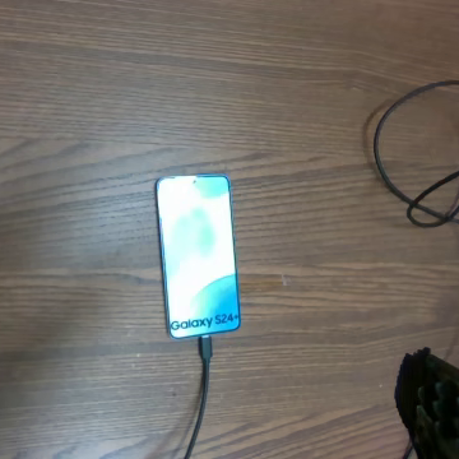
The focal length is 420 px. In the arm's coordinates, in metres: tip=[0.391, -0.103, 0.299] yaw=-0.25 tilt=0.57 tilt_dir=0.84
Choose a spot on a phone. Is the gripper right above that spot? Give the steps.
Phone: at (200, 284)
Spot straight below the gripper: (85, 278)
Offset right in the picture ≈ 0.111 m
Offset up in the picture ≈ -0.007 m
Picture right, in the arm's axes = (cos(yaw), sin(yaw)) = (cos(-0.25), sin(-0.25)) = (0.969, -0.247)
Picture up, in the arm's axes = (-sin(yaw), cos(yaw)) = (0.247, 0.969)
Move = offset right * picture right + offset up * picture up = 0.111 * (0.969, -0.247) + (-0.007) * (0.247, 0.969) = (0.106, -0.034) m
Goal = tip + move = (0.391, -0.103) + (0.106, -0.034) = (0.497, -0.137) m
Distance to move = sqrt(0.106^2 + (-0.034)^2) = 0.111 m
Lined up (within 0.02 m)? 0.111 >= 0.02, so no
